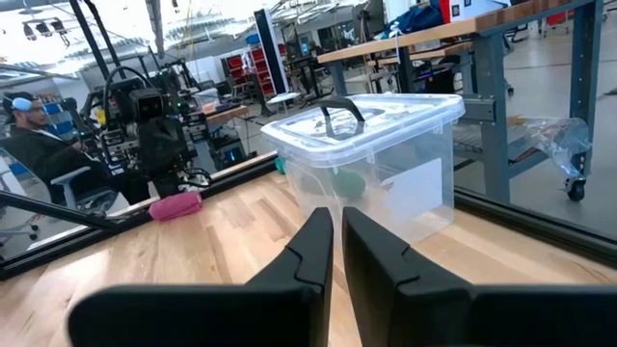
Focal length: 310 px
* **sensor-to-spot at pixel column 513, row 196 distance (inches):** 69.5
* **sensor-to-spot at pixel column 61, row 255 distance (inches):** 25.6
* **sensor-to-spot at pixel column 403, row 127 distance (inches):** 12.5
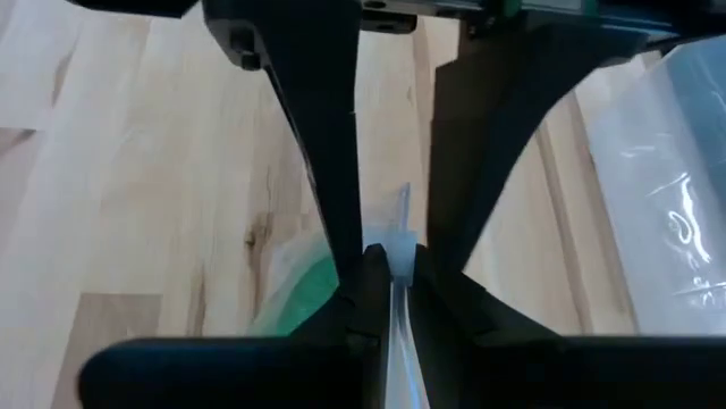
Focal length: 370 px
* **sensor-to-spot at pixel column 542, row 310 distance (inches):** 11.0
* **sensor-to-spot at pixel column 635, row 199 distance (inches):** 13.4
* **sensor-to-spot at pixel column 520, row 181 distance (inches):** 12.6
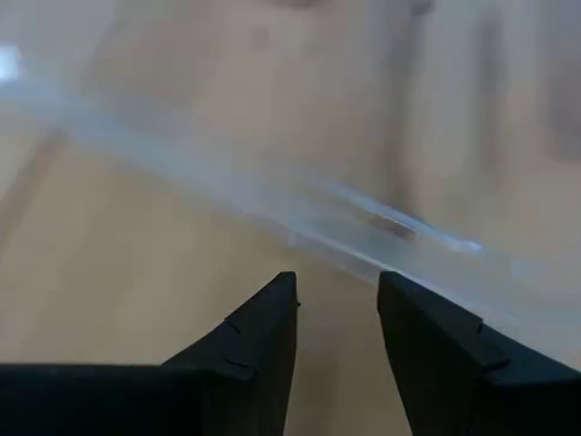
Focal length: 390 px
* **sensor-to-spot at pixel column 563, row 328 distance (inches):** 4.5
* **sensor-to-spot at pixel column 415, row 119 distance (inches):** 5.7
* **sensor-to-spot at pixel column 149, row 187 distance (inches):** 5.2
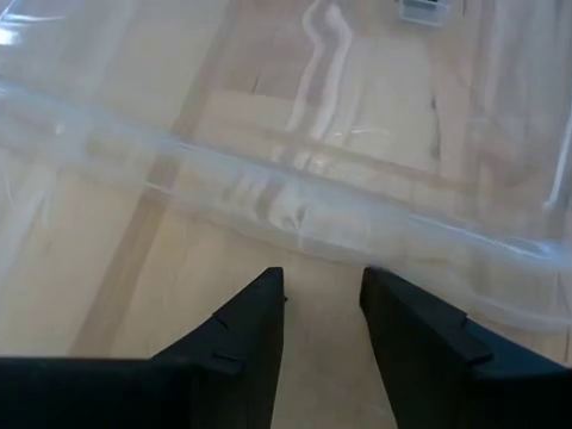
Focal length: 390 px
* **sensor-to-spot at pixel column 60, row 31 distance (inches):** 5.6
* **sensor-to-spot at pixel column 63, row 99 distance (inches):** 5.2
* **sensor-to-spot at pixel column 249, row 79 distance (inches):** 5.2
